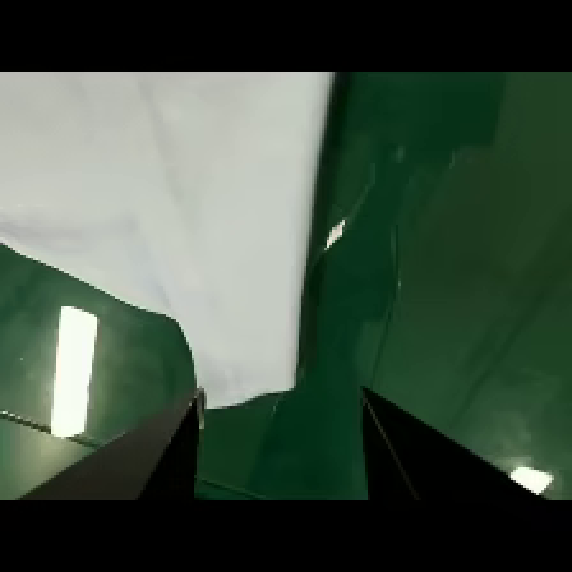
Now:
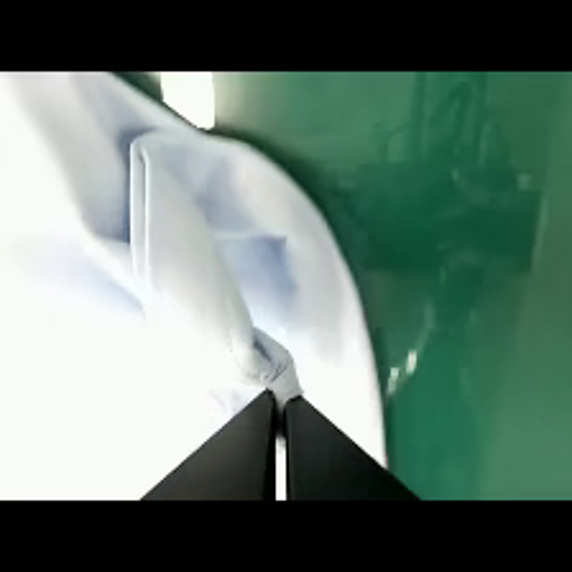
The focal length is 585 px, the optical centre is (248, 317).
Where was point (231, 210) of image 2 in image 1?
out of view
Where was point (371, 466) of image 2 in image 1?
on the gripper
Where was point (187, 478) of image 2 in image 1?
on the gripper
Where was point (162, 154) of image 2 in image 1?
out of view
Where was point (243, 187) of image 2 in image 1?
out of view
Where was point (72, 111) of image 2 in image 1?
out of view
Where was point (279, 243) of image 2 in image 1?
out of view
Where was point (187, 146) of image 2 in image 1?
out of view
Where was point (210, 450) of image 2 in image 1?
on the gripper
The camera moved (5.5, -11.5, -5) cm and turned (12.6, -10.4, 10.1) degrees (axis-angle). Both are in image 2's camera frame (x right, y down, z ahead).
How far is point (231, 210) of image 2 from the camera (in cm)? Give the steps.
Match in image 1: out of view, so can't triangulate
Depth: about 22.7 cm
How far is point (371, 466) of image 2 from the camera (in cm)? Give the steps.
Match in image 1: it moves with the camera, so can't triangulate
Depth: about 11.6 cm
